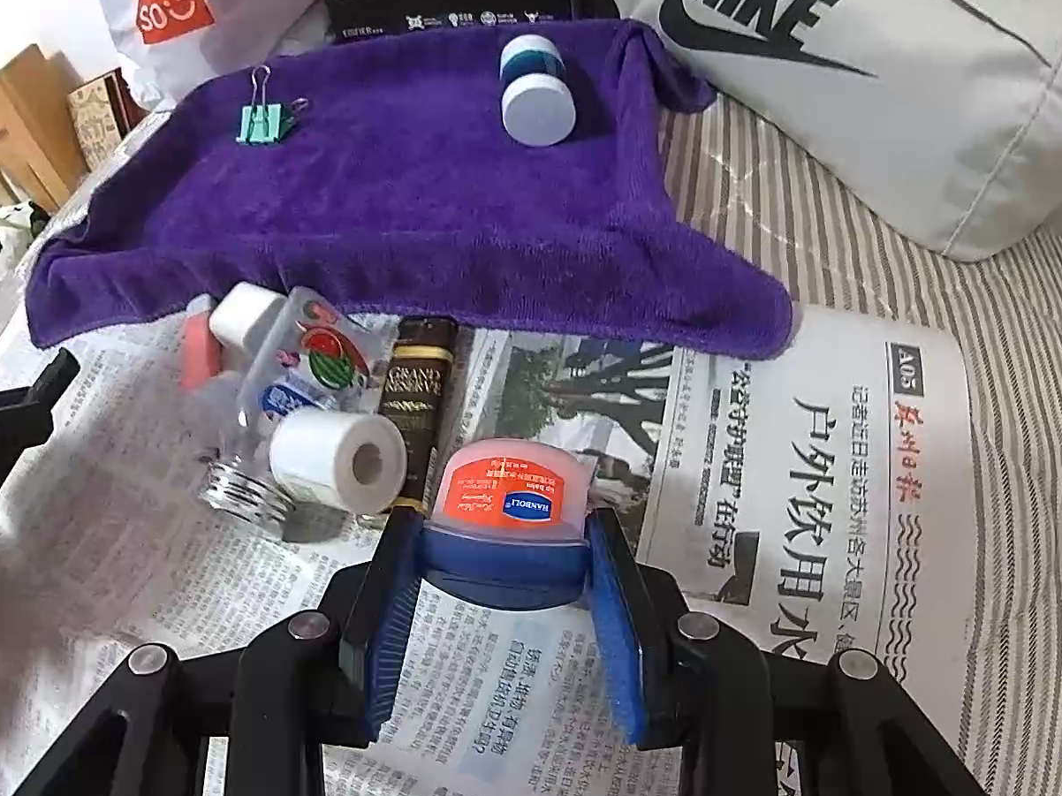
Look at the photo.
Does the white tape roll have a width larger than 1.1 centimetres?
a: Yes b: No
a
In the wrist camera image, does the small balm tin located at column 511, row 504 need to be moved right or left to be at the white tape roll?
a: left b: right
a
